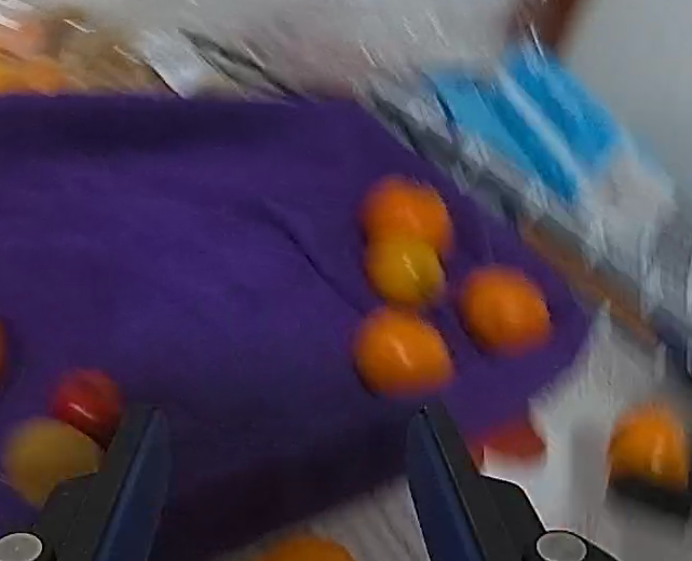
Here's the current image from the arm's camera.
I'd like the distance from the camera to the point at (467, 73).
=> From where the picture was taken, the point at (467, 73) is about 0.554 m away.
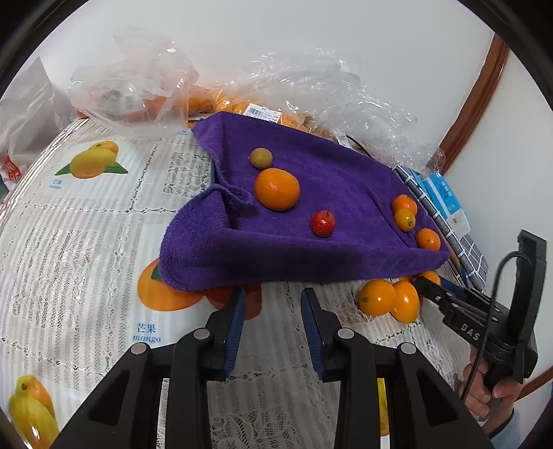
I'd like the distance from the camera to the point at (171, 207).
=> From where the picture was taken, the point at (171, 207) is about 0.156 m away.
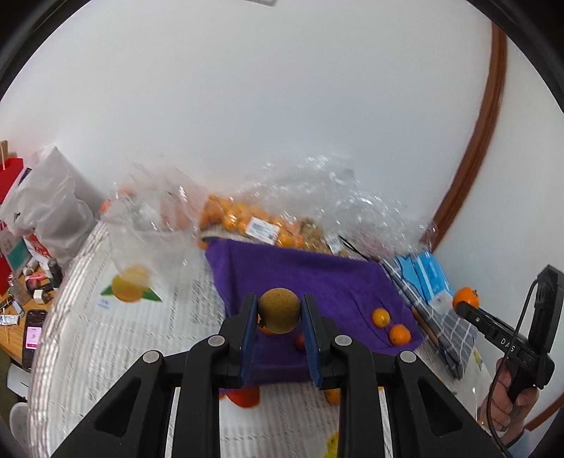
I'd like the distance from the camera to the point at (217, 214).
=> From where the picture was taken, the point at (217, 214) is about 0.411 m away.
